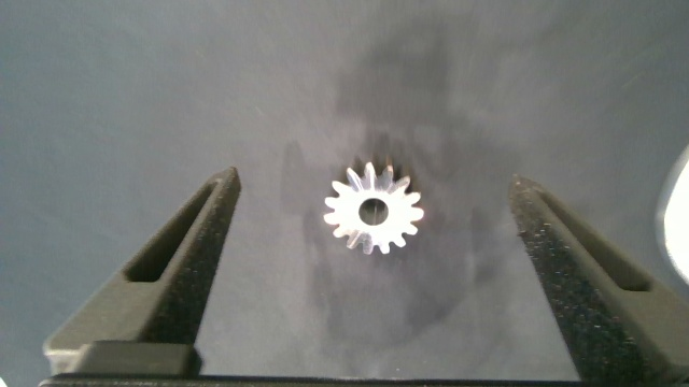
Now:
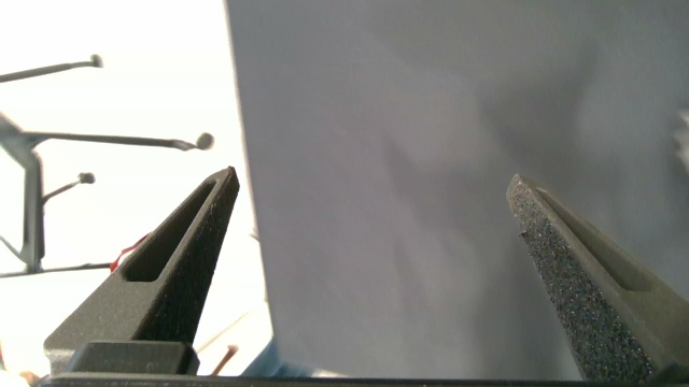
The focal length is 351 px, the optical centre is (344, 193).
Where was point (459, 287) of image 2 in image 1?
[216, 355]
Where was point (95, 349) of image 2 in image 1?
on the gripper
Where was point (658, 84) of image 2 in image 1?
[318, 144]
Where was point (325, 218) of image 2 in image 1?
[56, 310]
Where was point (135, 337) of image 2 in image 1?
on the gripper
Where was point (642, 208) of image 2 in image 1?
[340, 256]
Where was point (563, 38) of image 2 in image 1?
[228, 102]
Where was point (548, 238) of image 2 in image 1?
on the gripper
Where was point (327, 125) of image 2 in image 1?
[19, 207]
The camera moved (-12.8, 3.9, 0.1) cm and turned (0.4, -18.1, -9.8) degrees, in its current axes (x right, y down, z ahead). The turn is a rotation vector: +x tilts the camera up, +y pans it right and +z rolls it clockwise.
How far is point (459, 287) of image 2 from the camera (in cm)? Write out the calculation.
In image 1: (216, 355)
Lens distortion: small
Without the rotation = (216, 355) rotated by (-0.4, 18.1, 9.8) degrees = (308, 333)
Parallax in x = 308 − 459 = -151 px
Pixels from centre = 308 − 344 = -36 px
Depth = (focal length × move right − pixels from centre × move ahead) ÷ parallax = (351 × (-12.8) − (-36) × 0.1) ÷ (-151) = (-4492.8 − (-3.6)) ÷ (-151) = -4489.2 ÷ (-151) = 29.7 cm
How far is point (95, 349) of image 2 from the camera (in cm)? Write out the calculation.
In image 1: it moves with the camera, so can't triangulate
Estimated depth ≈ 6.0 cm
